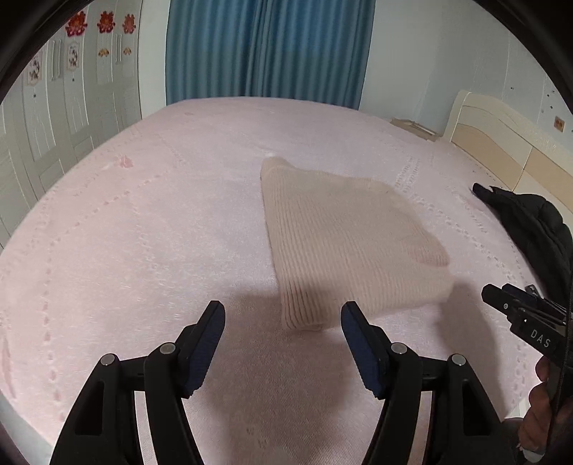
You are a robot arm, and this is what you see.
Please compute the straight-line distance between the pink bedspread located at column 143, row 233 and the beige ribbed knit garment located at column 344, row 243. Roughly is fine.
It's about 27 cm.
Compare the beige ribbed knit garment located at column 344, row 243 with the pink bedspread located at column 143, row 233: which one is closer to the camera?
The beige ribbed knit garment is closer to the camera.
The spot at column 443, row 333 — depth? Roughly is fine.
Maybe 20 cm.
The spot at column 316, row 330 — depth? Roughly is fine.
I'd say 20 cm.
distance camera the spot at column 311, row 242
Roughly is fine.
About 22 cm from the camera.
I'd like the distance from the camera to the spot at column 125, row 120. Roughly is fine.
Close to 146 cm.
